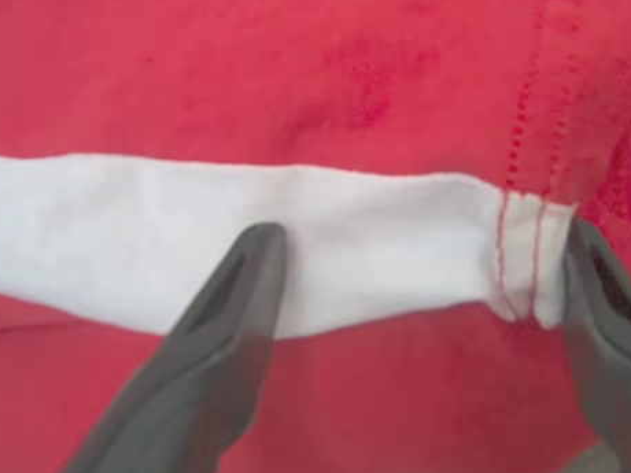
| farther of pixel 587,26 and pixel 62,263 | Pixel 62,263. |
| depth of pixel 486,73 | 10.4 cm. |
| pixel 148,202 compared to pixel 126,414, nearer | Pixel 126,414. |
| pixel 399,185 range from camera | 10.8 cm. |
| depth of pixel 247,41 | 12.0 cm. |
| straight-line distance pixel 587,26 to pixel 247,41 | 5.8 cm. |
